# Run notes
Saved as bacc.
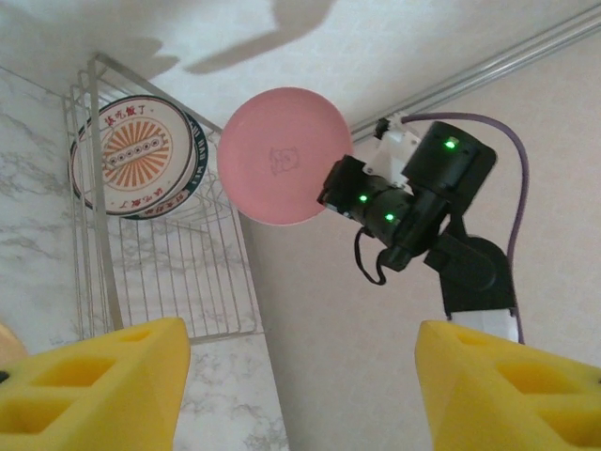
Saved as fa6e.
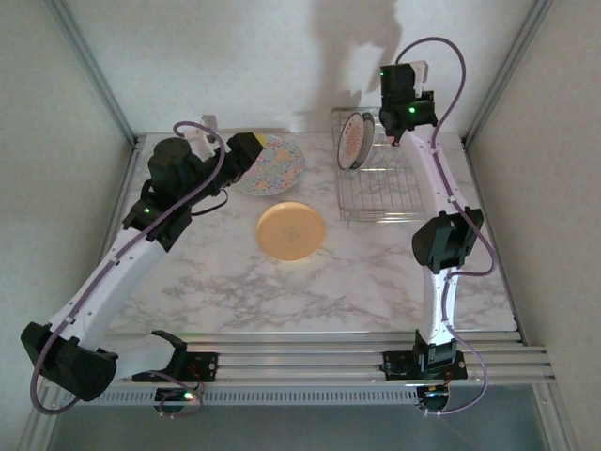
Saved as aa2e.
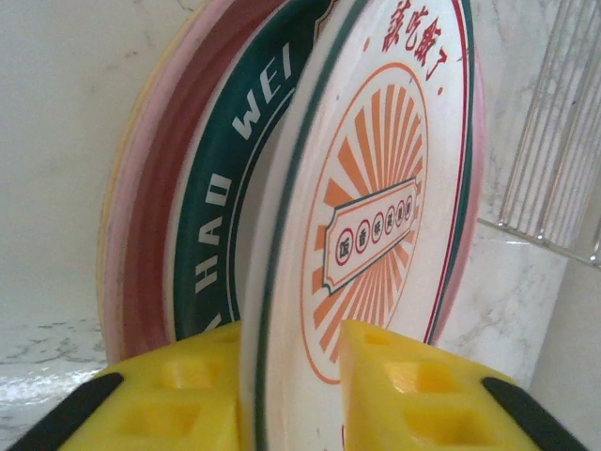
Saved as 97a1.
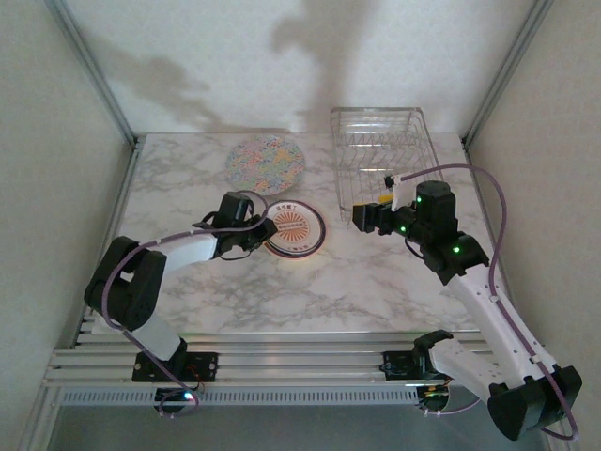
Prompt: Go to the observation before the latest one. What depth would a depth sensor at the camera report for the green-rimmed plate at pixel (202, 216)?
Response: 9.9 centimeters

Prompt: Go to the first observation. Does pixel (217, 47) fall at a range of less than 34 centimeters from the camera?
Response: No

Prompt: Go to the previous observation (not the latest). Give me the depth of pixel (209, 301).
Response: 10.6 centimeters

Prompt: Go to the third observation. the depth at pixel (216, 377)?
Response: 6.5 centimeters

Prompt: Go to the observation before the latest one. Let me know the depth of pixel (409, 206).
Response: 16.3 centimeters

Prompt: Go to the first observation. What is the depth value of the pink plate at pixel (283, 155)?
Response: 54.1 centimeters

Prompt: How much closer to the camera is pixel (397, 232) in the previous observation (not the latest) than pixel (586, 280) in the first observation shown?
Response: 46.8 centimeters

